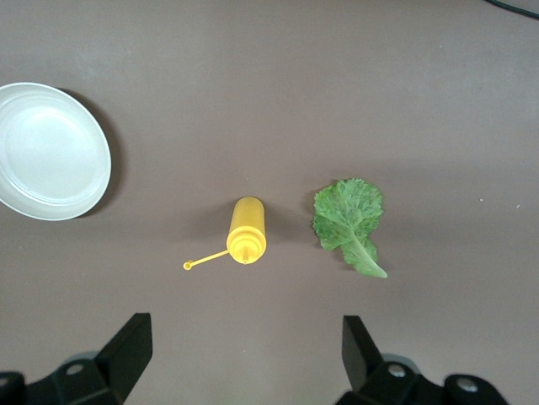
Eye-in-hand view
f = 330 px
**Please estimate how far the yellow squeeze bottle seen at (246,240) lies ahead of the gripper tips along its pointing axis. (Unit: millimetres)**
210

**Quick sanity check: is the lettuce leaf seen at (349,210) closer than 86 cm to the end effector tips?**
yes

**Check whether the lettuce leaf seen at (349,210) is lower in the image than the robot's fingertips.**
no

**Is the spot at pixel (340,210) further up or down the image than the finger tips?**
up

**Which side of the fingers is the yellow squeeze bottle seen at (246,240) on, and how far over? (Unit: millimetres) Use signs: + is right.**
-16

